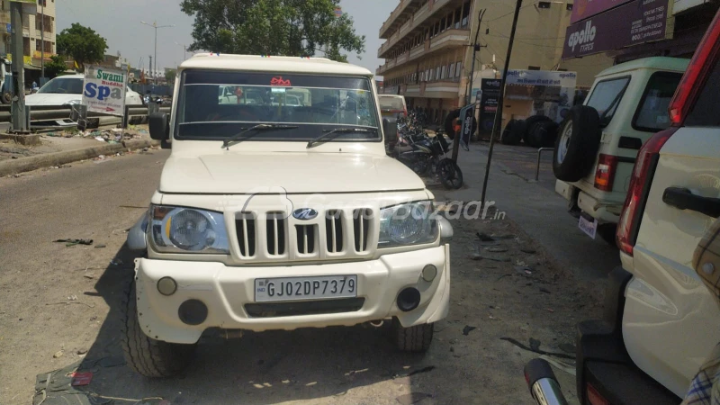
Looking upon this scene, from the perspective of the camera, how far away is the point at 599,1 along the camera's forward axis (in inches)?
447

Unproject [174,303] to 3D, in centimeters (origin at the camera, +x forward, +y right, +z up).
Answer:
(258, -90, -49)

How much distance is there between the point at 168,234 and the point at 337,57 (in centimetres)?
4642

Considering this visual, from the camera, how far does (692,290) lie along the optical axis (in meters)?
1.56

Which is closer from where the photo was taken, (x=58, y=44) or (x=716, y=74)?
(x=716, y=74)

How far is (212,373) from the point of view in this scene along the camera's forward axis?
312 centimetres

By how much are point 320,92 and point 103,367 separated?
2378 mm

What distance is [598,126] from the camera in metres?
4.90

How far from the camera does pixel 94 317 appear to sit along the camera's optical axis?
3.79 metres

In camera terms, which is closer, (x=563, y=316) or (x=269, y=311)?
(x=269, y=311)

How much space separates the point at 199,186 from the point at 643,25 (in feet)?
31.0

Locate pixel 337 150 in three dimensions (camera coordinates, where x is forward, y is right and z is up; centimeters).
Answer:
(395, -17, 39)

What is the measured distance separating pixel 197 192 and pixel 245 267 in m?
0.46

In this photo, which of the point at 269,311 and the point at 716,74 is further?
the point at 269,311

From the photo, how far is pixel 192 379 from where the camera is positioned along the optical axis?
9.99ft

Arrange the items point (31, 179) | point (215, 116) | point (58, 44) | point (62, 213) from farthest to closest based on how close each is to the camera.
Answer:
point (58, 44), point (31, 179), point (62, 213), point (215, 116)

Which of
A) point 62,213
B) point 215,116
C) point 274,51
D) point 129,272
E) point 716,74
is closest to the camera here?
point 716,74

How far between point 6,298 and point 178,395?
6.65ft

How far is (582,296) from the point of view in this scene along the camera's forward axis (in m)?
4.61

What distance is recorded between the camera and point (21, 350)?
326cm

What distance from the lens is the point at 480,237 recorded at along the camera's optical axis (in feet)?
21.5

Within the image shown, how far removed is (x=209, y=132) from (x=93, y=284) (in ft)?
5.60

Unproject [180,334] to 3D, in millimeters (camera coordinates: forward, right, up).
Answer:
(2676, -907, -666)
